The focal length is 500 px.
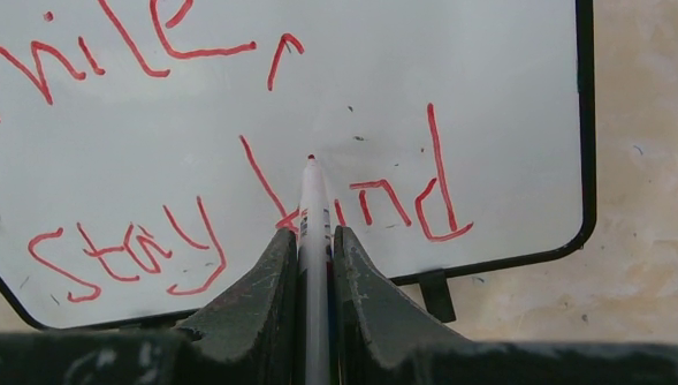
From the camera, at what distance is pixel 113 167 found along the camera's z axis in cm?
21.9

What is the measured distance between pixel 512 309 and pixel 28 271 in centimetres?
25.1

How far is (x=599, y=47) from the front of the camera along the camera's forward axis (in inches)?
11.90

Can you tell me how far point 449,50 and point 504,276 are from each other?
5.36 inches

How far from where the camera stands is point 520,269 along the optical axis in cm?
26.6

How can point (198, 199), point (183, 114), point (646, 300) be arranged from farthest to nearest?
point (646, 300) → point (198, 199) → point (183, 114)

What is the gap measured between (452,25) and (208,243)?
14.7cm

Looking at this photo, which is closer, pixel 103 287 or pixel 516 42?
pixel 516 42

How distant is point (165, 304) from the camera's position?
0.263m

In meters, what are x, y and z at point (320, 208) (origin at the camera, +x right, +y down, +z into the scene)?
(-0.006, 0.005, 0.161)

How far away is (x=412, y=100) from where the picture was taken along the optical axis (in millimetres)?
194

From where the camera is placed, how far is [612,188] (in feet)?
0.892

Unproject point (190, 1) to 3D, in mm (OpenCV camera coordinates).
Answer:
(-54, -69, 177)

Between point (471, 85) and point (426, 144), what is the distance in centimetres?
3.0

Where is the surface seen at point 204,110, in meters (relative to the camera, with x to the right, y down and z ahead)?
(-0.055, -0.034, 0.201)

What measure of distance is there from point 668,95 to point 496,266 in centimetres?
15.4

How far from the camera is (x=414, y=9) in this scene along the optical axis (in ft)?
0.573

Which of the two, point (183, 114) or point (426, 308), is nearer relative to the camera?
point (183, 114)

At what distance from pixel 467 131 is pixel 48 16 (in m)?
0.168

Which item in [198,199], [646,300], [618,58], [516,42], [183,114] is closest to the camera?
[516,42]

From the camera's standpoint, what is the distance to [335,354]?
4.06 inches

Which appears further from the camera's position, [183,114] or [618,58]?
[618,58]

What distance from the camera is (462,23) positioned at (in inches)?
6.95
